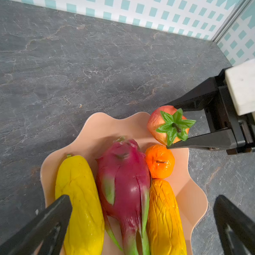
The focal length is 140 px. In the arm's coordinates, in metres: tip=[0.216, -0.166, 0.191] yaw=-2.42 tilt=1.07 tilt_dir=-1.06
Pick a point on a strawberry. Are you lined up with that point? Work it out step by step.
Strawberry: pixel (167, 125)
Where the gripper would land, going straight down: (108, 213)
Gap right in the image ≈ 0.048 m
Gap up in the image ≈ 0.085 m
Image right, in the arm's axes = (cos(yaw), sin(yaw)) = (cos(-2.42), sin(-2.42)) = (-0.751, -0.661)
Image up, in the arm's axes = (-sin(yaw), cos(yaw)) = (0.661, -0.751)
Move = gap right × image right + gap up × image up = 0.048 × (-0.751, -0.661) + 0.085 × (0.661, -0.751) = (0.020, -0.096) m
New position = tip + move = (0.216, -0.166) + (0.020, -0.096) = (0.236, -0.262) m
Distance to move = √(0.020² + (-0.096)²) = 0.098 m
Lined up (within 0.02 m)? 0.098 ≥ 0.02, so no
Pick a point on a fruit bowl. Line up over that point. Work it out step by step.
Fruit bowl: pixel (102, 131)
Where the gripper would land, going straight down: (108, 213)
Gap right in the image ≈ -0.020 m
Gap up in the image ≈ 0.118 m
Image right, in the arm's axes = (cos(yaw), sin(yaw)) = (cos(-2.42), sin(-2.42)) = (-0.751, -0.661)
Image up, in the arm's axes = (-sin(yaw), cos(yaw)) = (0.661, -0.751)
Move = gap right × image right + gap up × image up = -0.020 × (-0.751, -0.661) + 0.118 × (0.661, -0.751) = (0.093, -0.075) m
New position = tip + move = (0.216, -0.166) + (0.093, -0.075) = (0.309, -0.241) m
Distance to move = √(0.093² + (-0.075)²) = 0.119 m
Lined up before moving (within 0.02 m)? 0.119 ≥ 0.02, so no
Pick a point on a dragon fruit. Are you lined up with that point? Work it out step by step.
Dragon fruit: pixel (124, 182)
Where the gripper would land, going straight down: (108, 213)
Gap right in the image ≈ 0.014 m
Gap up in the image ≈ 0.031 m
Image right, in the arm's axes = (cos(yaw), sin(yaw)) = (cos(-2.42), sin(-2.42)) = (-0.751, -0.661)
Image up, in the arm's axes = (-sin(yaw), cos(yaw)) = (0.661, -0.751)
Move = gap right × image right + gap up × image up = 0.014 × (-0.751, -0.661) + 0.031 × (0.661, -0.751) = (0.010, -0.033) m
New position = tip + move = (0.216, -0.166) + (0.010, -0.033) = (0.226, -0.199) m
Distance to move = √(0.010² + (-0.033)²) = 0.034 m
Lined up (within 0.02 m)? 0.034 ≥ 0.02, so no
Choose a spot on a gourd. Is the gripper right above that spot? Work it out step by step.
Gourd: pixel (165, 215)
Where the gripper would land, going straight down: (108, 213)
Gap right in the image ≈ 0.080 m
Gap up in the image ≈ -0.004 m
Image right, in the arm's axes = (cos(yaw), sin(yaw)) = (cos(-2.42), sin(-2.42)) = (-0.751, -0.661)
Image up, in the arm's axes = (-sin(yaw), cos(yaw)) = (0.661, -0.751)
Move = gap right × image right + gap up × image up = 0.080 × (-0.751, -0.661) + (-0.004) × (0.661, -0.751) = (-0.063, -0.050) m
New position = tip + move = (0.216, -0.166) + (-0.063, -0.050) = (0.153, -0.216) m
Distance to move = √((-0.063)² + (-0.050)²) = 0.080 m
Lined up (within 0.02 m)? 0.080 ≥ 0.02, so no
